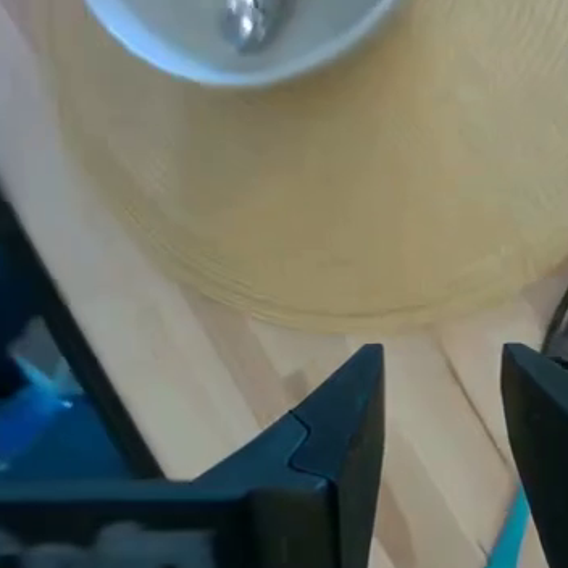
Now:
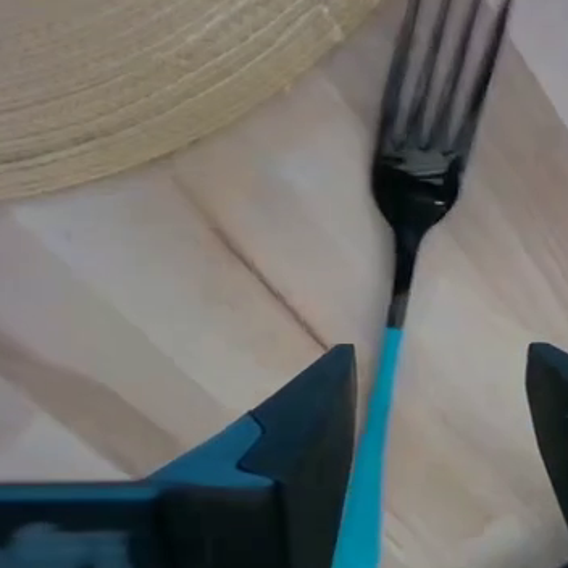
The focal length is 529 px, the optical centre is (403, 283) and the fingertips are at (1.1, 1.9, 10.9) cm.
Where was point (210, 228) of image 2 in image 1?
[447, 366]
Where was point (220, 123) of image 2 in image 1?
[464, 312]
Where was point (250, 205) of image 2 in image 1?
[471, 357]
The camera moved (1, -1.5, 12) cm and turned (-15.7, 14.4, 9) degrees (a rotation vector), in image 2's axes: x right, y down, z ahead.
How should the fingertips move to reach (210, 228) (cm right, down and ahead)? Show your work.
Same point in image 1: (447, 366)
Lens distortion: small
Corrected for the turn = (447, 366) rotated by (15.7, -14.4, -9) degrees = (314, 223)
Disparity in x = 314 - 210 = 104 px
Pixels from centre = 314 - 403 = -89 px
Depth = (focal length * move right - pixels from centre * move ahead) / disparity = (529 * 1 - (-89) * 12) / 104 = (529 - (-1068)) / 104 = 1597 / 104 = 15.4 cm
Right of the camera = (x - centre x) * depth / focal length = (210 - 403) * 15.4 / 529 = -5.6 cm
Down from the camera = (y - centre y) * depth / focal length = (228 - 283) * 15.4 / 529 = -1.6 cm
From the fingertips = (right, down, depth) - fingertips = (-5.6, -1.6, 15.4) - (1.1, 1.9, 10.9) = (-6.7, -3.5, 4.5) cm
Between the fingers? no
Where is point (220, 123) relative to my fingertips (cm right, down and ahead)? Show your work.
Same point in image 1: (464, 312)
Lens distortion: small
Corrected for the turn = (464, 312) rotated by (15.7, -14.4, -9) degrees = (322, 165)
Disparity in x = 322 - 220 = 102 px
Pixels from centre = 322 - 403 = -81 px
Depth = (focal length * move right - pixels from centre * move ahead) / disparity = (529 * 1 - (-81) * 12) / 102 = (529 - (-972)) / 102 = 1501 / 102 = 14.7 cm
Right of the camera = (x - centre x) * depth / focal length = (220 - 403) * 14.7 / 529 = -5.1 cm
Down from the camera = (y - centre y) * depth / focal length = (123 - 283) * 14.7 / 529 = -4.4 cm
From the fingertips = (right, down, depth) - fingertips = (-5.1, -4.4, 14.7) - (1.1, 1.9, 10.9) = (-6.2, -6.3, 3.8) cm
Between the fingers? no
